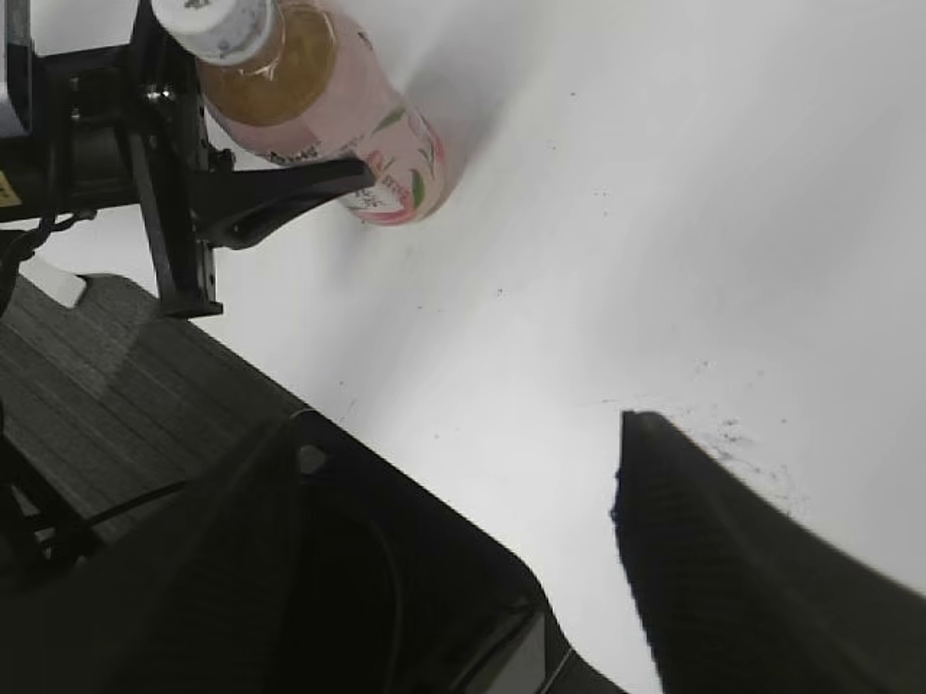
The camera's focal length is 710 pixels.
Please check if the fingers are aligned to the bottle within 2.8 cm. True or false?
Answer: False
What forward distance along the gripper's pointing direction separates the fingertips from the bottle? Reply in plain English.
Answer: The approach-axis offset between the TCP and the bottle is 16.1 cm.
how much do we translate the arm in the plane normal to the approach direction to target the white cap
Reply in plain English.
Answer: To face the white cap head-on, the hand should translate 7.0 cm left and 6.3 cm up.
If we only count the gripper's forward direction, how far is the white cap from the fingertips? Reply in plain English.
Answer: Only counting the approach direction, the white cap is forward of the fingertip plane by 14.2 cm.
